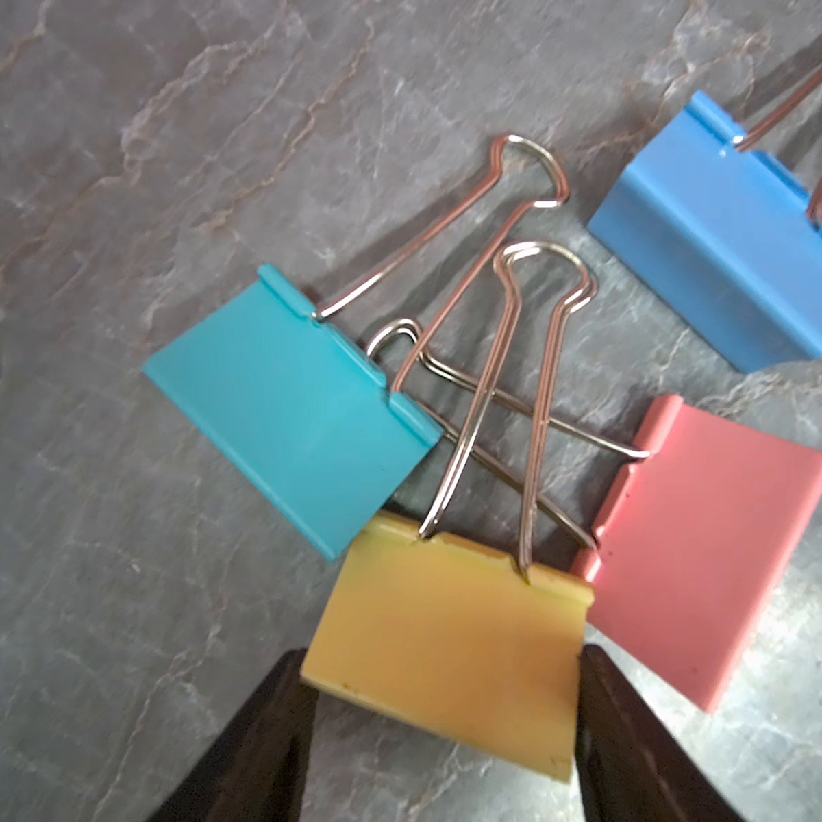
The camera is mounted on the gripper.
Prompt: To have a horizontal scan of the image reach the worktop at (3, 213) before the yellow clip at (448, 611), should it begin at the right or left edge?
A. right
B. left
Response: B.

Prompt: If paper is unrolled rightward across the image from beyond both, which of the yellow clip at (448, 611) or the worktop at (3, 213) vanishes under it first?
A. the yellow clip
B. the worktop
Response: B.

